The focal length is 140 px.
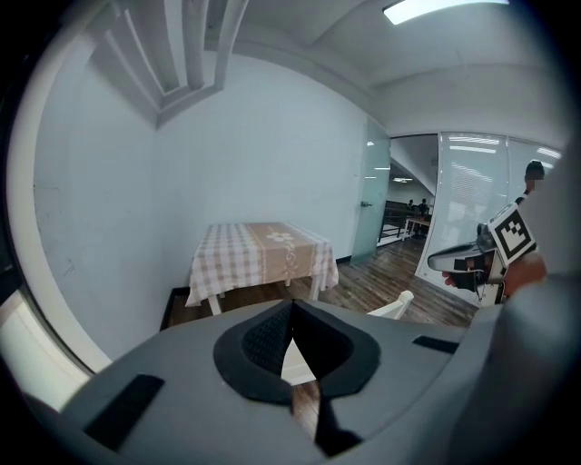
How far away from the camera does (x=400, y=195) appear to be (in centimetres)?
363.9

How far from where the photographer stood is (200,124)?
84.2 centimetres

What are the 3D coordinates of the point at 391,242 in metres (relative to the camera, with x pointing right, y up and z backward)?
(2.687, -0.296, -3.134)

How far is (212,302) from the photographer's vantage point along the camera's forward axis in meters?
0.67

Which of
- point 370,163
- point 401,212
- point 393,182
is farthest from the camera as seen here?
point 393,182

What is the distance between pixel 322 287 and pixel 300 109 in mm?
1740

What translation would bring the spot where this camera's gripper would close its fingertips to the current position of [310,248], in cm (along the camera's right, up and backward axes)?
(11.1, -4.7, -70.2)

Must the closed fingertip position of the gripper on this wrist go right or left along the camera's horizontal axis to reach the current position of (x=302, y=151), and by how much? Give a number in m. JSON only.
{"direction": "right", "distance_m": 0.124}

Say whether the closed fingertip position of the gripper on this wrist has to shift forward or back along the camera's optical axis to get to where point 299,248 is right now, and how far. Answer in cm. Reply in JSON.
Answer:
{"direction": "forward", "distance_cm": 66.9}

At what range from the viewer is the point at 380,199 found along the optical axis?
202.7 cm

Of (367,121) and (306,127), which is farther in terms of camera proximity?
(367,121)

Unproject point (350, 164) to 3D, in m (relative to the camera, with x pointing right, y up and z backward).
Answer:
(0.826, 0.916, -1.667)

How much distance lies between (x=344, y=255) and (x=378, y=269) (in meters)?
0.60

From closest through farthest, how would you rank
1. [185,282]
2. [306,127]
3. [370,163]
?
[185,282], [306,127], [370,163]

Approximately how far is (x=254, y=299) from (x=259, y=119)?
1.73 meters

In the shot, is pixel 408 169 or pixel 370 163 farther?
pixel 408 169

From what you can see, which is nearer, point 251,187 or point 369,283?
point 251,187

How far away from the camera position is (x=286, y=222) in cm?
135.3

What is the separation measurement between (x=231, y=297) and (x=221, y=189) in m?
1.03

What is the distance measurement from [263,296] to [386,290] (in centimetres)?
147.8

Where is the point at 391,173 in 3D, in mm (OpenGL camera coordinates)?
(2864, 1639, -3173)

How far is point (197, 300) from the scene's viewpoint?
54.8cm

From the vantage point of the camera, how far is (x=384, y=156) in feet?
6.17

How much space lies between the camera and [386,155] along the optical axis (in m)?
1.90

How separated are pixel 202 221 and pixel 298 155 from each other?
1.12m

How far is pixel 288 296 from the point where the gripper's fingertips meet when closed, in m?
1.37

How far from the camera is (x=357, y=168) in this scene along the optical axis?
173.9cm
